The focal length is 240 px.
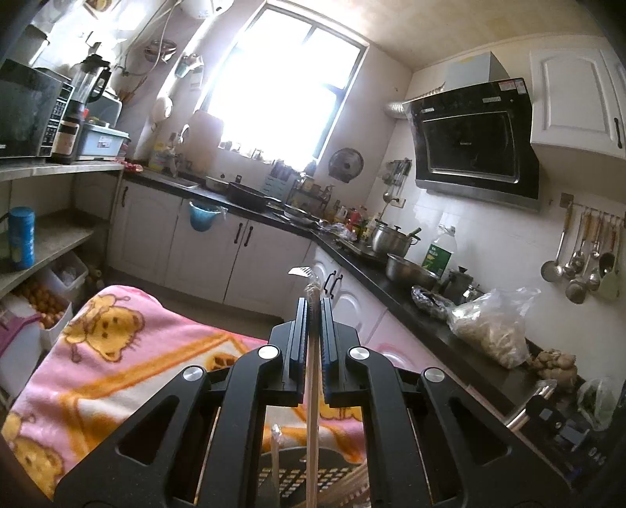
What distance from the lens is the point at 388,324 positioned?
73.1 centimetres

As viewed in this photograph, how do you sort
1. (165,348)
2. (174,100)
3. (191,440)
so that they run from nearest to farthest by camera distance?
1. (191,440)
2. (165,348)
3. (174,100)

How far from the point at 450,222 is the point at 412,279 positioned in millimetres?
585

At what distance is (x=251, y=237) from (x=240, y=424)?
138.7 cm

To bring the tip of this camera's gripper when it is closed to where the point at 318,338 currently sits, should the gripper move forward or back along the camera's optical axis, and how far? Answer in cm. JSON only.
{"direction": "back", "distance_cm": 1.9}

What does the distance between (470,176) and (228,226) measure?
1364 millimetres

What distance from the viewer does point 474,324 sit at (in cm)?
51.0

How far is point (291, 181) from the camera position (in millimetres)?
1892

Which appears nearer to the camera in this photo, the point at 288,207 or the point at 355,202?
the point at 288,207

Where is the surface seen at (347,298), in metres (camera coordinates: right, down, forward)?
(0.147, 0.209, 1.002)

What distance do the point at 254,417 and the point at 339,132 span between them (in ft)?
6.994

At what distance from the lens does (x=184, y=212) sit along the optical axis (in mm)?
1220

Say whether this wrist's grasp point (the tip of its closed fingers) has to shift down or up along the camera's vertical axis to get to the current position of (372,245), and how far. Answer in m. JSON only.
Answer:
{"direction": "up", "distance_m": 0.055}

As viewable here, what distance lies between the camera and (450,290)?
37.04 inches

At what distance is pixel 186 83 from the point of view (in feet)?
4.472

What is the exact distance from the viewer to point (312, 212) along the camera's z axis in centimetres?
191.0

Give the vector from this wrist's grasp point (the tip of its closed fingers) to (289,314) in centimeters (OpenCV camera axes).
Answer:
(-15.0, 38.9, 140.0)

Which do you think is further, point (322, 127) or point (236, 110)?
point (322, 127)

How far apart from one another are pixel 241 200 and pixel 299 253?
1.627 feet

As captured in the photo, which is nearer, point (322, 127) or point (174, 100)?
point (174, 100)

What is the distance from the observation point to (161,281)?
1.297m

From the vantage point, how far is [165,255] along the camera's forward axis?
125.6 centimetres

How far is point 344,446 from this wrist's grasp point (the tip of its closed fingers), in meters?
0.360

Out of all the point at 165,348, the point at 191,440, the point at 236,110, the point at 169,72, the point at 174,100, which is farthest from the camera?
the point at 236,110

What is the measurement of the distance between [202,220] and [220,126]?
91.5cm

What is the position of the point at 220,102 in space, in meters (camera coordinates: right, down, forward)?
(-0.764, -1.219, 1.633)

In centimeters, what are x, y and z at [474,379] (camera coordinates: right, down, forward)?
(35.6, 28.7, 38.3)
